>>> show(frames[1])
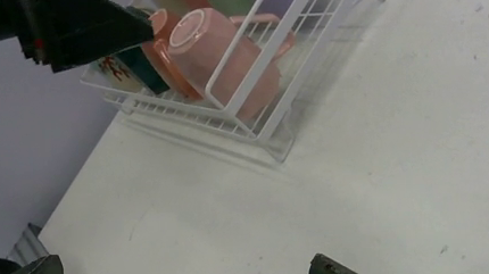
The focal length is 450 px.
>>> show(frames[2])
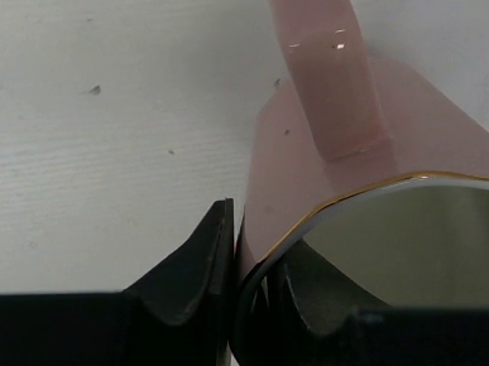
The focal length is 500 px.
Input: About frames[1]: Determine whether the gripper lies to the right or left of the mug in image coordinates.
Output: Right
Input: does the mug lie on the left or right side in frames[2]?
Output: Right
